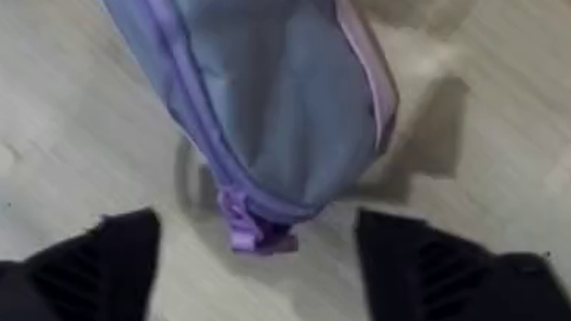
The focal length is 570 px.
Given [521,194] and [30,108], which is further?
[30,108]

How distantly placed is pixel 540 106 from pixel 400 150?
0.185 ft

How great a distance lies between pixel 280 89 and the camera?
17.0 centimetres

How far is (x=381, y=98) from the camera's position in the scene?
0.222 meters

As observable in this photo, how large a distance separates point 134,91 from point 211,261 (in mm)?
90

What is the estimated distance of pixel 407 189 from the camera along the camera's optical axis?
251 mm

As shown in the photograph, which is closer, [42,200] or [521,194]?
[521,194]

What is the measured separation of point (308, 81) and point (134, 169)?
5.02 inches

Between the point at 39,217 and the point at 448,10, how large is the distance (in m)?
0.222

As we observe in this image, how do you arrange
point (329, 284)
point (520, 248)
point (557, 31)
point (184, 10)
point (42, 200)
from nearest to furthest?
1. point (184, 10)
2. point (557, 31)
3. point (520, 248)
4. point (329, 284)
5. point (42, 200)

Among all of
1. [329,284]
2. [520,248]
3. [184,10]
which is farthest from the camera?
[329,284]

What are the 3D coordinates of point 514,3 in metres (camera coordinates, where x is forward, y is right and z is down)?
(0.225, 0.086, -0.059)

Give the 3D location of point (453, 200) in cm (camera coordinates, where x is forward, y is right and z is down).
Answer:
(24.8, 7.2, 1.7)

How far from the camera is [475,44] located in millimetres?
231

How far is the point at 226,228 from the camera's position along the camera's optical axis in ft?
0.898

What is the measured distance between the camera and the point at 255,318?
0.284 meters

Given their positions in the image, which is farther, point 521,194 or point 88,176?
point 88,176

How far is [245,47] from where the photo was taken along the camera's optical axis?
0.160 m

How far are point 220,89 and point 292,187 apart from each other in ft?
0.126

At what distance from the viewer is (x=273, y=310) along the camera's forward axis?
28.0 cm

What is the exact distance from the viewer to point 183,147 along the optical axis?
26.7 cm

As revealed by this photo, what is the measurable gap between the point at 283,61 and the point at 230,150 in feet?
0.109

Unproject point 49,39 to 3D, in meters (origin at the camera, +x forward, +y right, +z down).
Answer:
(0.266, -0.111, -0.057)
